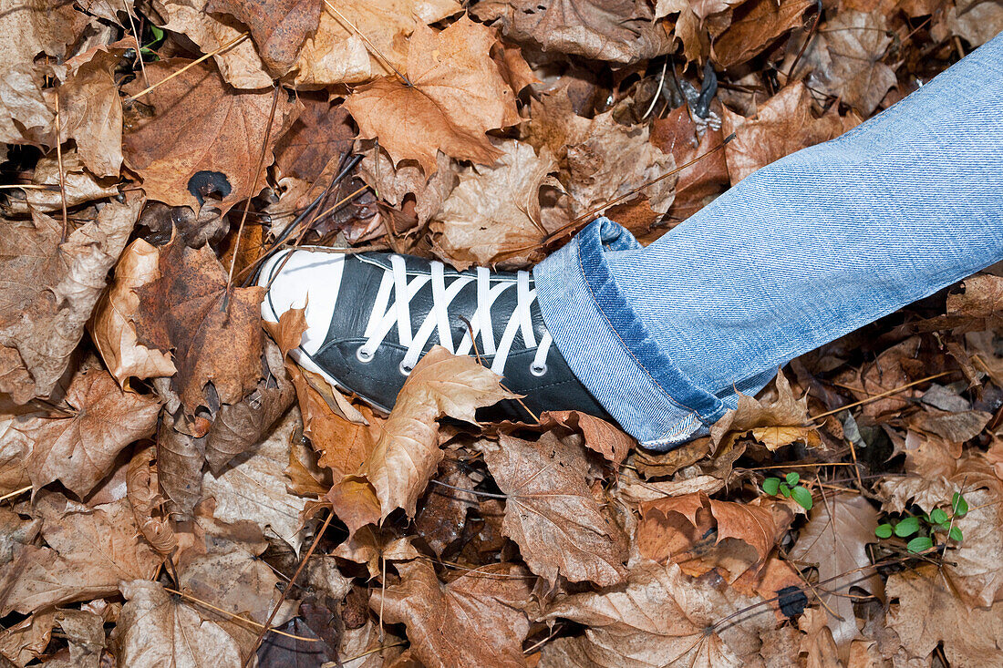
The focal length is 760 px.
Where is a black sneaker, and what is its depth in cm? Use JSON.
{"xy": [418, 323], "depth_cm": 42.3}
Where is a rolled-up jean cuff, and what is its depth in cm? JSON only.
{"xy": [618, 344], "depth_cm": 38.1}
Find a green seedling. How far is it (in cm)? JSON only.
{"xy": [926, 526], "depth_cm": 47.1}
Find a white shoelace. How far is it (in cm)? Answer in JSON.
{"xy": [440, 317], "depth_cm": 42.2}
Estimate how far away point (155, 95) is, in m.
0.396
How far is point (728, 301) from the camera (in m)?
0.352
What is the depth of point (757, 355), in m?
0.374
